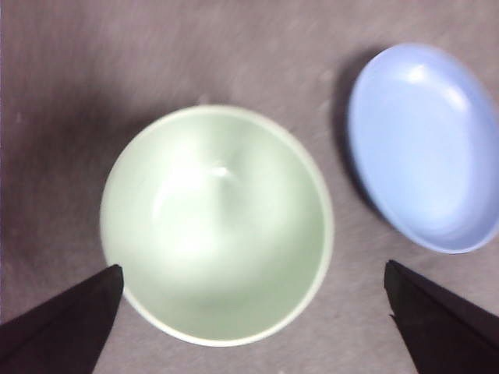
> What is the depth gap between the gripper fingertips and the bowl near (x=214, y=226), along the approach direction only? Answer in a sentence.
I'd say 0.122 m.
> Along the direction of approach, how far does the plate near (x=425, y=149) lie ahead of the tips? Tell me briefly.
About 0.231 m, forward only.
> My fingers vs the plate: how far apart, left to right? Tell me briefly.
Close to 0.164 m to the right.
> My fingers vs the bowl: how far apart, left to right? Tell me briefly.
From here, 0.030 m to the left.
